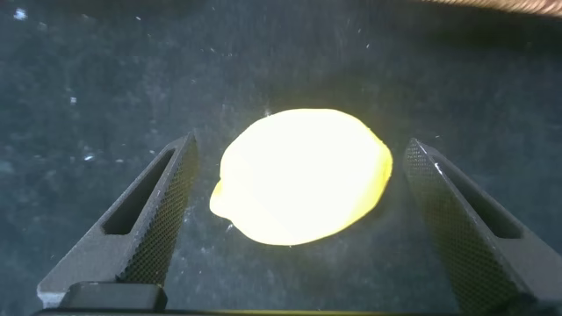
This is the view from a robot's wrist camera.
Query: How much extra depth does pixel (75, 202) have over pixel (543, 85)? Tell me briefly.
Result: 33 mm more distance.
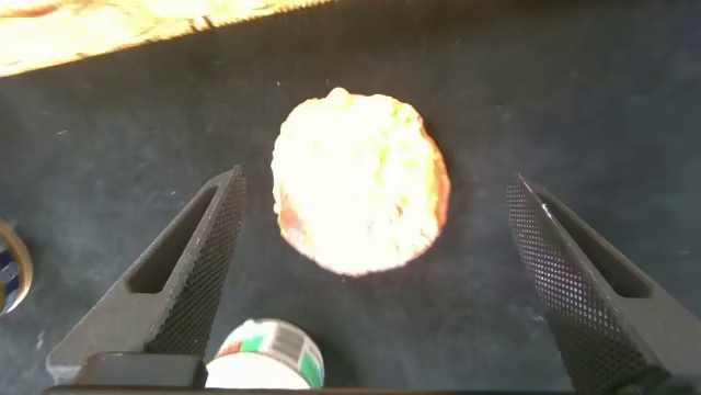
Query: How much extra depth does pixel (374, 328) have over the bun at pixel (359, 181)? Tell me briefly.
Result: 70 mm more distance.
